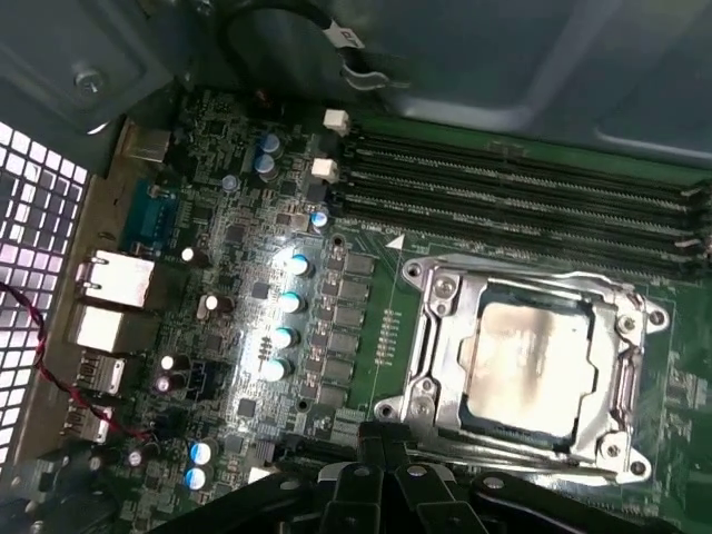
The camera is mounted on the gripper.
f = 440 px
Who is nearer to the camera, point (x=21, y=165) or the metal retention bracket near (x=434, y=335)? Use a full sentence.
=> Depth-wise, of point (x=21, y=165) and the metal retention bracket near (x=434, y=335), the nearer is point (x=21, y=165).
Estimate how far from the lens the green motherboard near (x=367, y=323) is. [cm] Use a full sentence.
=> Looking through the camera, the green motherboard near (x=367, y=323) is about 17.7 cm away.
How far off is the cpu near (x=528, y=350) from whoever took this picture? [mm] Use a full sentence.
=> The depth of the cpu near (x=528, y=350) is 164 mm.
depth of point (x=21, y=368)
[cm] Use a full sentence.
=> The camera is separated from point (x=21, y=368) by 14.0 cm.
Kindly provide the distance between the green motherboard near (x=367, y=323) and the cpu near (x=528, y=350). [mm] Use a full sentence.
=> The green motherboard near (x=367, y=323) and the cpu near (x=528, y=350) are 62 mm apart.
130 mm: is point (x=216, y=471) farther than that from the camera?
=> Yes
